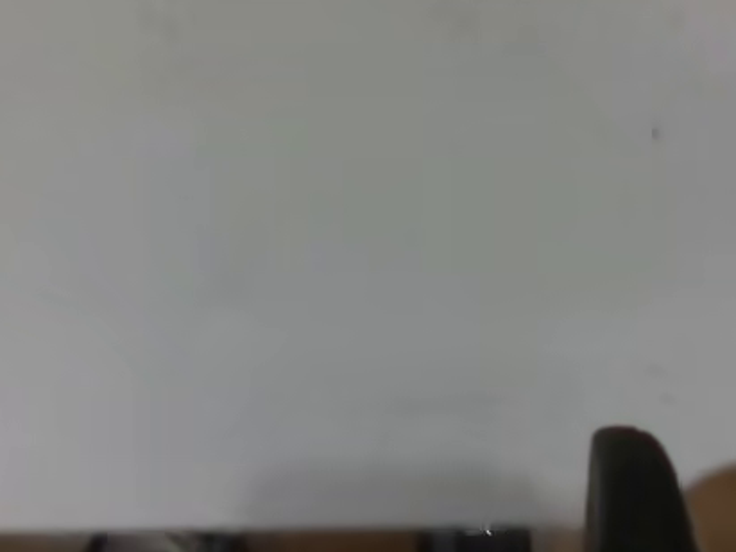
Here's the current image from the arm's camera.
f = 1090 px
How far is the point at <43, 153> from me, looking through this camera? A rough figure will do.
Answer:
18 inches
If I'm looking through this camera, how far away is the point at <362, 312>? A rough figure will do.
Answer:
17 inches
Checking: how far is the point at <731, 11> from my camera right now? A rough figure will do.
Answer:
18 inches
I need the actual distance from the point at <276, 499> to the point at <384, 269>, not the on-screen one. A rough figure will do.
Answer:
4 inches
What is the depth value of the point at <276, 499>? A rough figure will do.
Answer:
17 inches
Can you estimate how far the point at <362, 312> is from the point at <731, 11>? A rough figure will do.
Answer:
8 inches
